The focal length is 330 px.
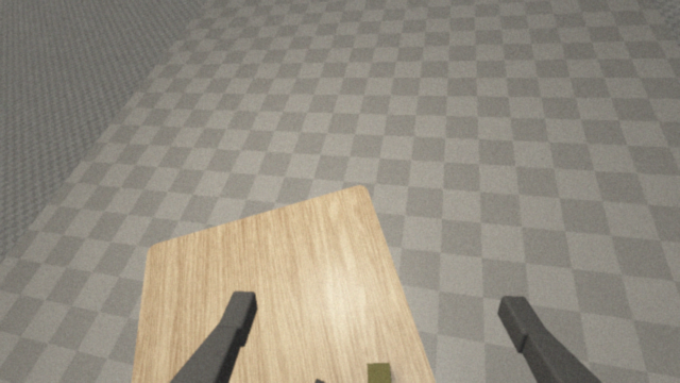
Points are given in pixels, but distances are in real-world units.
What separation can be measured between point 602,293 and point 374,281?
10.75 inches

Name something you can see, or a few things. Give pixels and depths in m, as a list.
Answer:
- block (378,372): 0.358 m

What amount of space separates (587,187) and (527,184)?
78 mm

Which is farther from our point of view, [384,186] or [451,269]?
[384,186]

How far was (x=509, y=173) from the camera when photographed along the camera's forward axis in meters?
0.50

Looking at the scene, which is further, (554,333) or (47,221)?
(47,221)

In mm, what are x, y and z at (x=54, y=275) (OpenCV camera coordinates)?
(-463, 135, 529)

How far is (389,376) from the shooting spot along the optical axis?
0.35 m

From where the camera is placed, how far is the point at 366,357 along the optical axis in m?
0.39

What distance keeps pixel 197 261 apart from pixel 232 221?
3.09 inches

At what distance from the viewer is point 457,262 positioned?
43.8 cm

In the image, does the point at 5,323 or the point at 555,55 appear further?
the point at 555,55

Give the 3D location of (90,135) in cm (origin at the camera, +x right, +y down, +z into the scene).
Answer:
(-142.9, -32.0, 186.8)

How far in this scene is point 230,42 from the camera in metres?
0.85

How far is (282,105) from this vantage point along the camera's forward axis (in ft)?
2.21

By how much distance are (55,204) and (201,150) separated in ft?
0.94

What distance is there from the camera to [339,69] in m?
0.71

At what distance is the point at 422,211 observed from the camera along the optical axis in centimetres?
48.9
